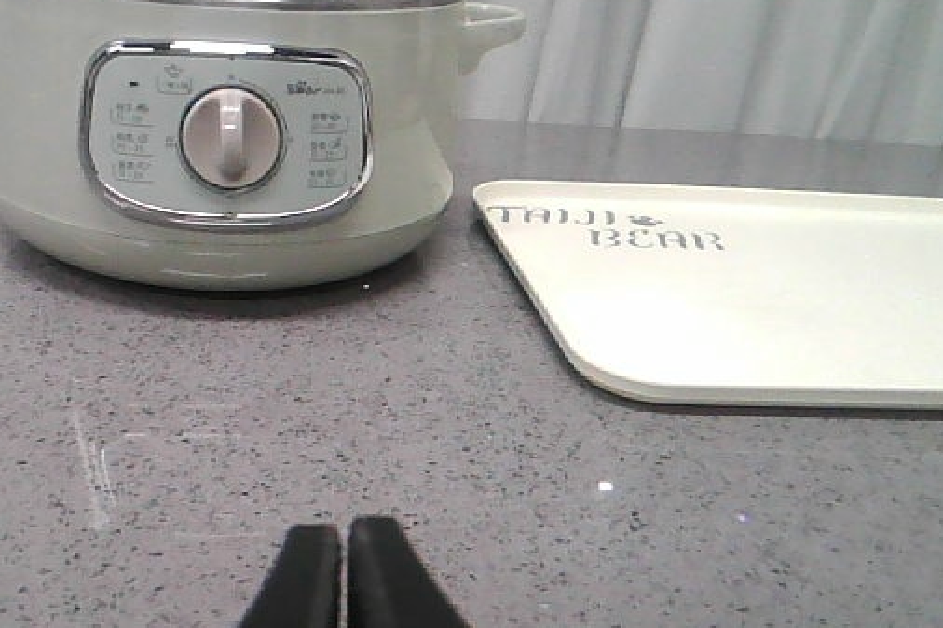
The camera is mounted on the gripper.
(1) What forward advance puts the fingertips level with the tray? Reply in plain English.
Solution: Something like 335 mm.
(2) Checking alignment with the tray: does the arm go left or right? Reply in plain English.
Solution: I'm going with right.
